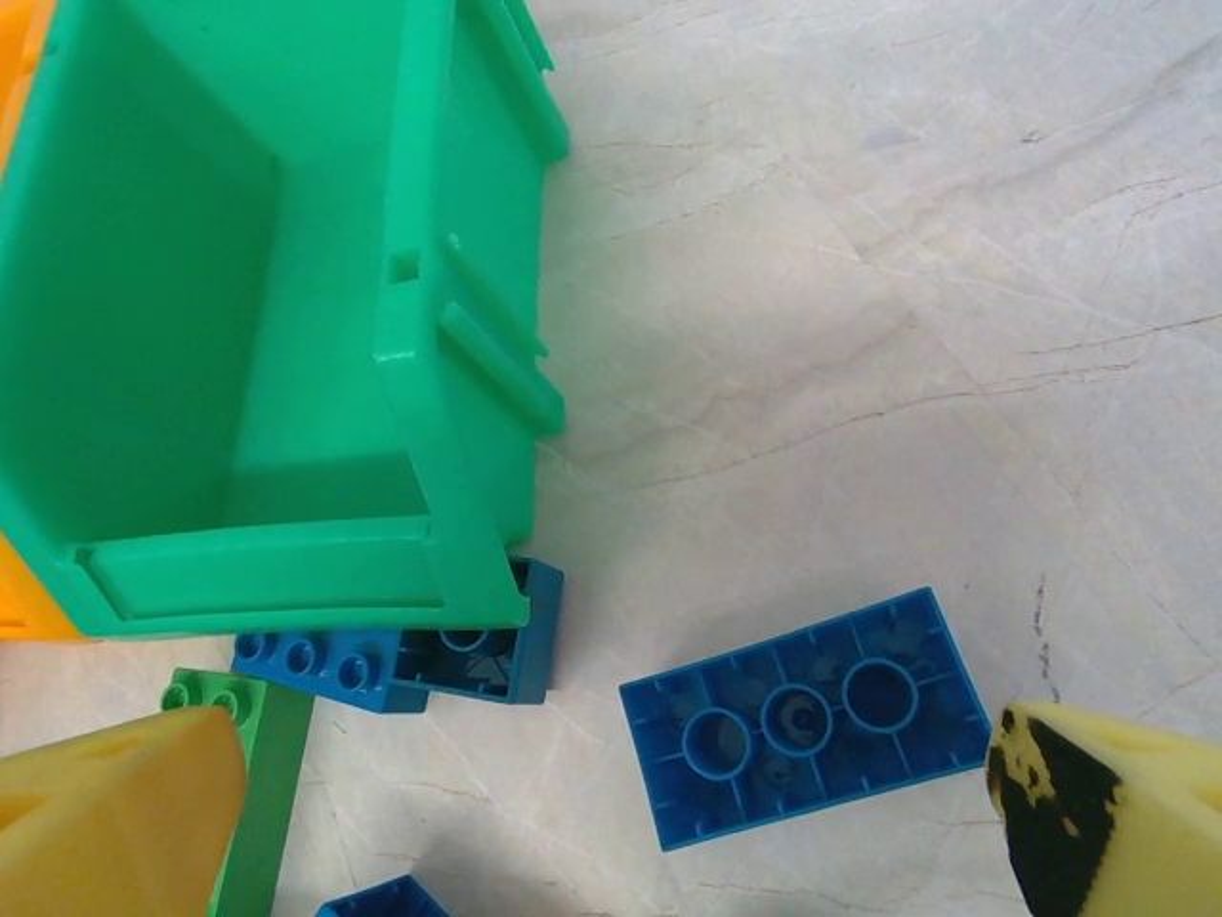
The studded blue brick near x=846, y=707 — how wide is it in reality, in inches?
Approx. 1.2 inches
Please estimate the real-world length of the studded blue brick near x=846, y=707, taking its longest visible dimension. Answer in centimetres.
Approx. 6.4 centimetres
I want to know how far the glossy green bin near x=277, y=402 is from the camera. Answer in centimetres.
Approx. 23.4 centimetres
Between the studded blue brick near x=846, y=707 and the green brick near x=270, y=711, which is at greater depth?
The green brick
